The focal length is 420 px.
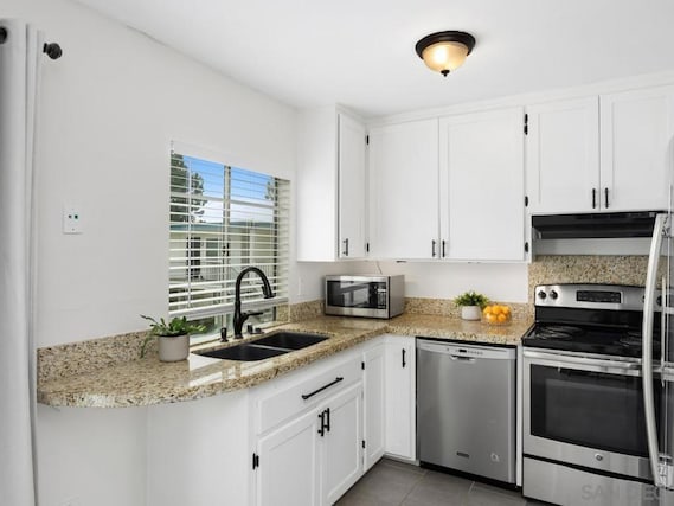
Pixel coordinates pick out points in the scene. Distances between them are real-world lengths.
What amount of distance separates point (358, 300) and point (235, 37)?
192cm

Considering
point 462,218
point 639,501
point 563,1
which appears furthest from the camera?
point 462,218

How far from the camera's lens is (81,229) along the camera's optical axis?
1.79m

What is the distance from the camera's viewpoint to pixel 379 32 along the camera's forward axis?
1.98 metres

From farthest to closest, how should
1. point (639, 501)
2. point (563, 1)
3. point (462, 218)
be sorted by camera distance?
1. point (462, 218)
2. point (639, 501)
3. point (563, 1)

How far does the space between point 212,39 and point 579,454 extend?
2873 millimetres

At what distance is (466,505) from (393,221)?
1897 mm

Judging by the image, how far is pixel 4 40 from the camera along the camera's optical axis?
1466 millimetres

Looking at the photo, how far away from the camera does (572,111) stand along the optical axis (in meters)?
2.61

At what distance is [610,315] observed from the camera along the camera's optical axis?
103 inches

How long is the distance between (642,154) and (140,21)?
2.75 meters

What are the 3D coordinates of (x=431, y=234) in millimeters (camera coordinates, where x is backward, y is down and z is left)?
(-3064, -138, -692)

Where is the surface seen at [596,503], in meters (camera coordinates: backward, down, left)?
(-2.22, 1.34, -1.39)

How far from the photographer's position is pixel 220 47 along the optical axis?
2.17m

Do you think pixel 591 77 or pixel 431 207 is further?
pixel 431 207

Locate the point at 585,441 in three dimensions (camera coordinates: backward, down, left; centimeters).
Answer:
(-225, 102, -135)

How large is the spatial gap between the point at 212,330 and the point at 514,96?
242 cm

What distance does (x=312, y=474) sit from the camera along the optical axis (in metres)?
2.12

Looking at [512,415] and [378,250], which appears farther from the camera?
[378,250]

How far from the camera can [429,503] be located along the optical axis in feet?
7.95

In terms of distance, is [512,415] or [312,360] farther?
[512,415]

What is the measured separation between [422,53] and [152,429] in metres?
2.20

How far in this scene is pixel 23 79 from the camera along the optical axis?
1.48m
